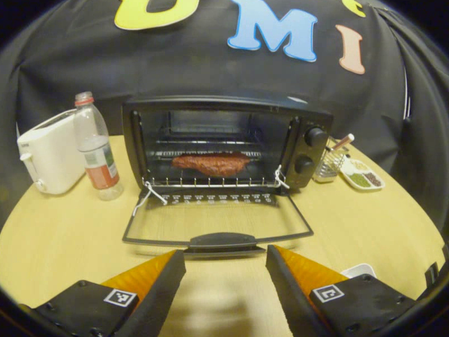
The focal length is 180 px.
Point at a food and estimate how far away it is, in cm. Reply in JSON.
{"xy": [220, 164], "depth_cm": 31.2}
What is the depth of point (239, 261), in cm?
23.4
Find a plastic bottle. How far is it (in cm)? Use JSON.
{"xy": [90, 127], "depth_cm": 24.0}
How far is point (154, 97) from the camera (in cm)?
24.1
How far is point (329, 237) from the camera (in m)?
0.262
